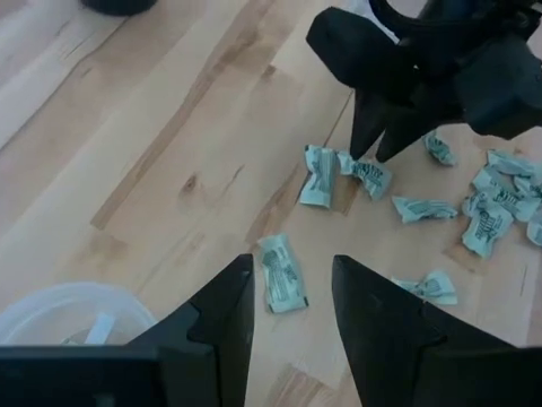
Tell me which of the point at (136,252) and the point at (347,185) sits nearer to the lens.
point at (136,252)
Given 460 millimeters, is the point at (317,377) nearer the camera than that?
yes
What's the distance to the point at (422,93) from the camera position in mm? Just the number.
277
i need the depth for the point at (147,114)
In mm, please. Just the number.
317
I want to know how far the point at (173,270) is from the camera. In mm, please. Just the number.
269
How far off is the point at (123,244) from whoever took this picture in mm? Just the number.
270
